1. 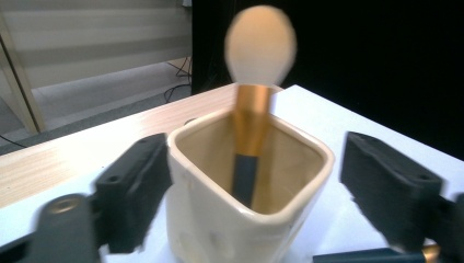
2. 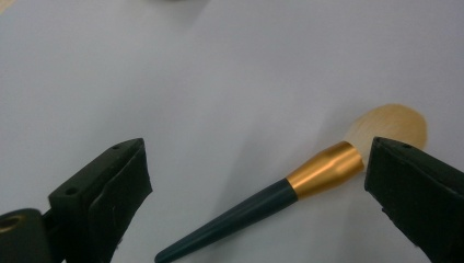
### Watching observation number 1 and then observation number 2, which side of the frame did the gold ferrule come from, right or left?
left

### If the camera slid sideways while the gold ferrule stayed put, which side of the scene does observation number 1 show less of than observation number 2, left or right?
left

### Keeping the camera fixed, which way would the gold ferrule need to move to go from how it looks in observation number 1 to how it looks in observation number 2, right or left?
right

